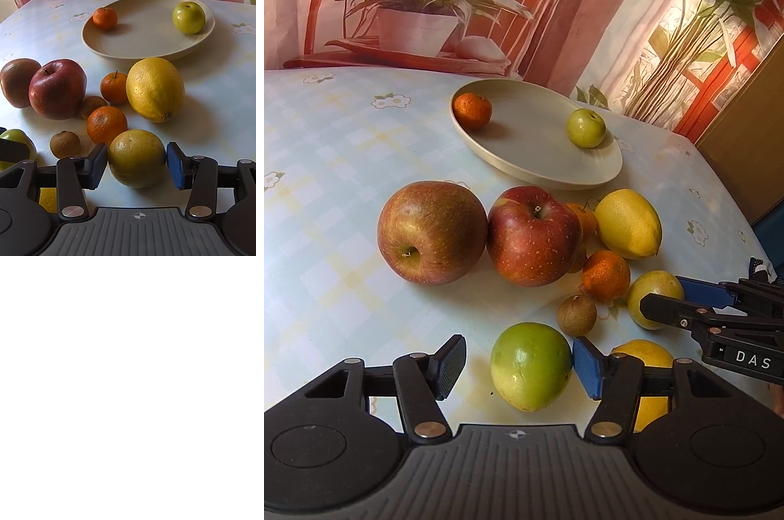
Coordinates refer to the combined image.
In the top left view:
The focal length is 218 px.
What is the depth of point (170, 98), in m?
0.180
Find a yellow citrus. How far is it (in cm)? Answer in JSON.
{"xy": [136, 157], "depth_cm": 12.8}
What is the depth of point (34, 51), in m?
0.350
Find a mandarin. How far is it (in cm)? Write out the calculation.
Position in the image: (104, 18)
Endpoints: (92, 21), (117, 16)
Apparent size = sqrt((117 - 92)^2 + (21 - 16)^2) = 25 px
Actual size ≈ 4.0 cm
Distance = focal length * actual size / apparent size = 218 * 4.0 / 25 = 34.9 cm
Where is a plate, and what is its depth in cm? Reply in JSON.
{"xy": [147, 45], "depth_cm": 29.3}
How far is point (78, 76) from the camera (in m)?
0.212
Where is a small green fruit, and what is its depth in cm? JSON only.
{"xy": [188, 17], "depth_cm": 27.0}
